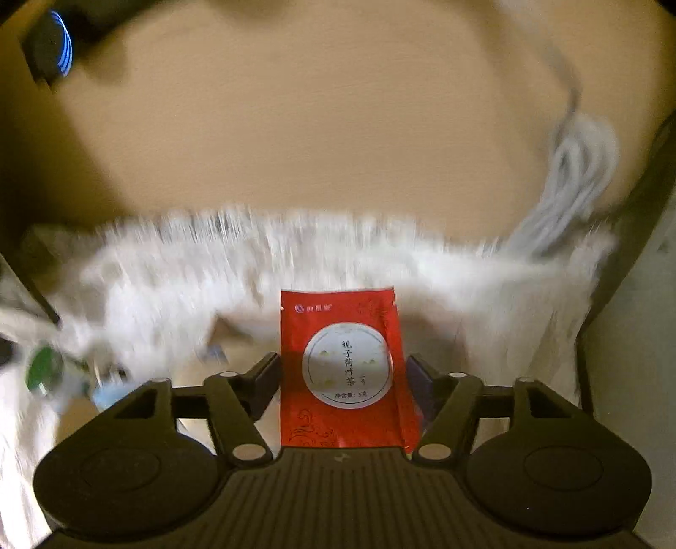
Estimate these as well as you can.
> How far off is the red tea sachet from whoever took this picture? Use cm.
11.9
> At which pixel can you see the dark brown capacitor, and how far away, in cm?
Can't see any dark brown capacitor
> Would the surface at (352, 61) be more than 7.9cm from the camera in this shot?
Yes
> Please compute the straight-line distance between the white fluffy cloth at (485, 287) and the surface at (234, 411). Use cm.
20.7
